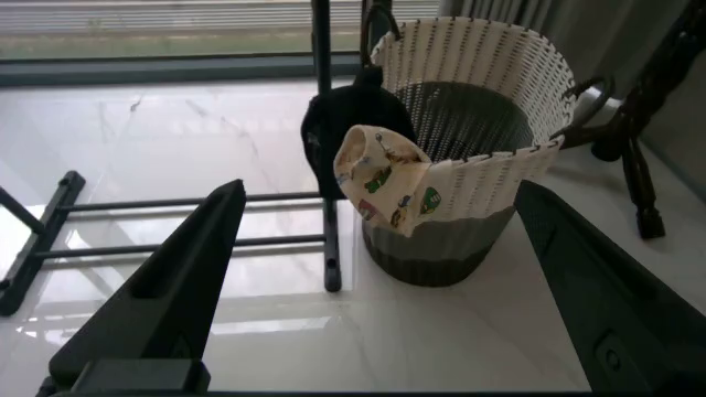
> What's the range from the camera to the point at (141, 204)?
Depth: 93.7cm.
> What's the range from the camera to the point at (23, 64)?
Depth: 127.7cm.
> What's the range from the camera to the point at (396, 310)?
Depth: 81.0cm.
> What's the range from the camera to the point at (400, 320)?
Depth: 79.5cm.
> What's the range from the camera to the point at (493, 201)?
Depth: 55.1cm.
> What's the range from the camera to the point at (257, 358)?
Depth: 72.8cm.
